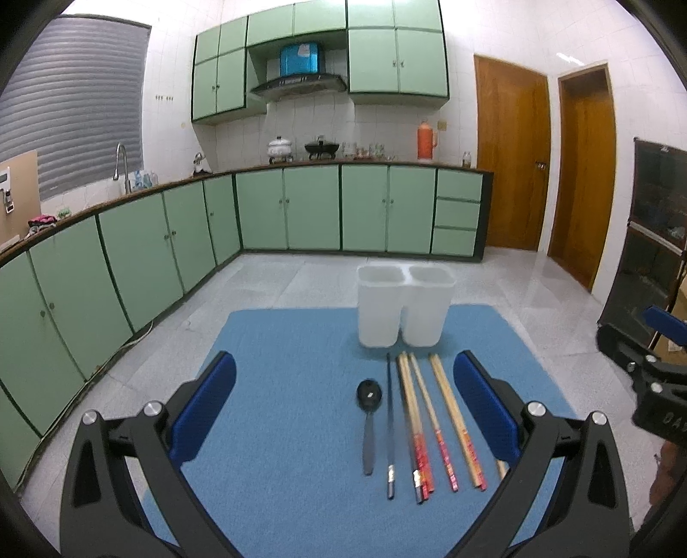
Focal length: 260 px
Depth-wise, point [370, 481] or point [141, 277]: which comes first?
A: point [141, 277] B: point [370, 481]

B

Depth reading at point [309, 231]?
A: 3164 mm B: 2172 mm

B

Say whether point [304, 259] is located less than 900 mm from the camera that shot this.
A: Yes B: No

B

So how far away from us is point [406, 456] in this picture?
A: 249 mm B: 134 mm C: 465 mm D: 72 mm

A

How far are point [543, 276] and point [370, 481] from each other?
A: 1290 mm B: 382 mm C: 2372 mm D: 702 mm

C

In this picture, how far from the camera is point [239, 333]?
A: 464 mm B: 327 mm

A

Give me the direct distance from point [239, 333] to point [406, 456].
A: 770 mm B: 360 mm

B

